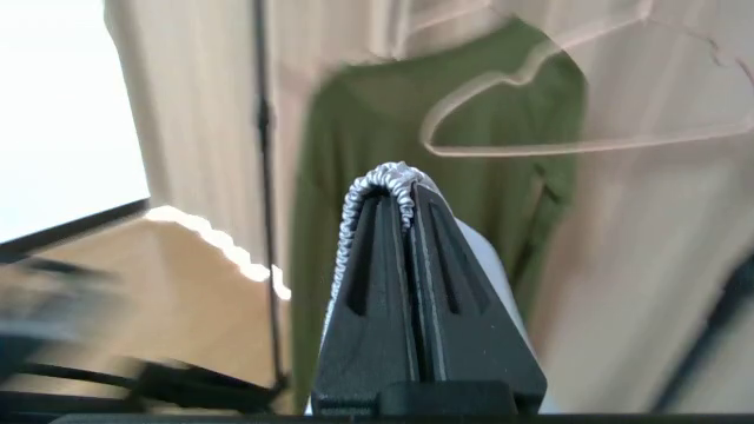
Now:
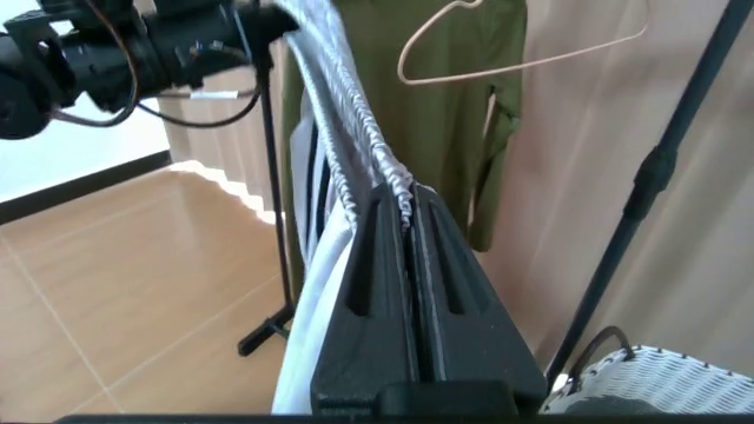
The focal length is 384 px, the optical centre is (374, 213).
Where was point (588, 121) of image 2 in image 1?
[631, 204]
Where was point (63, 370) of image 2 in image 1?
out of view
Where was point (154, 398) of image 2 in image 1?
out of view
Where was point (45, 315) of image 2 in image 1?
out of view
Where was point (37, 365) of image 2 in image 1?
out of view
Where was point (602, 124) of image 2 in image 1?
[647, 208]
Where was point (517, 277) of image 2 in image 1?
[542, 361]
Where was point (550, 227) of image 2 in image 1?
[583, 311]
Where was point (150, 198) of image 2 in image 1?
[125, 254]
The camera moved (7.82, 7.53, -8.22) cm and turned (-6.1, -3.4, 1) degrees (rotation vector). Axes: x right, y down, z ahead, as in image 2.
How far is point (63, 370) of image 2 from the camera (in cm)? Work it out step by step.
Same point in image 1: out of view, so can't triangulate
Estimated depth: about 101.0 cm
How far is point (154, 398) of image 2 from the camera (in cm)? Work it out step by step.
Same point in image 1: out of view, so can't triangulate
Estimated depth: about 94.5 cm
